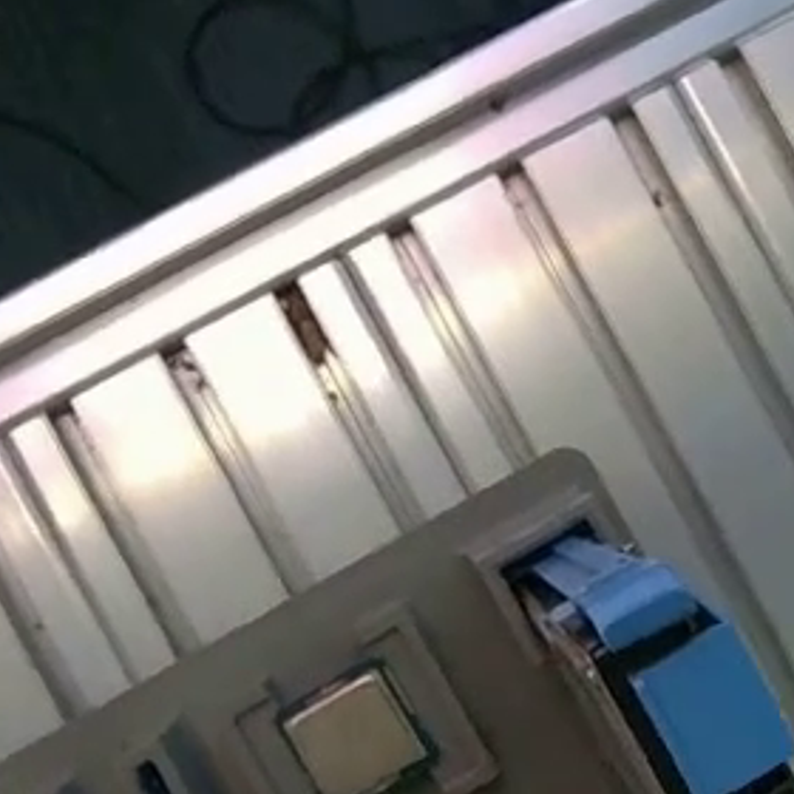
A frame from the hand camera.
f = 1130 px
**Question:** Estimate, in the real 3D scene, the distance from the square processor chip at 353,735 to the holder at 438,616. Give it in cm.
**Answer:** 4.3 cm

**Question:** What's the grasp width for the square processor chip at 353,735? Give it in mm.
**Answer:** 34 mm

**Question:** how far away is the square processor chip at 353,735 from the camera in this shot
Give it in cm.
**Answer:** 32.7 cm

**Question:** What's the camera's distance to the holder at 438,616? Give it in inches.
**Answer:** 13.4 in

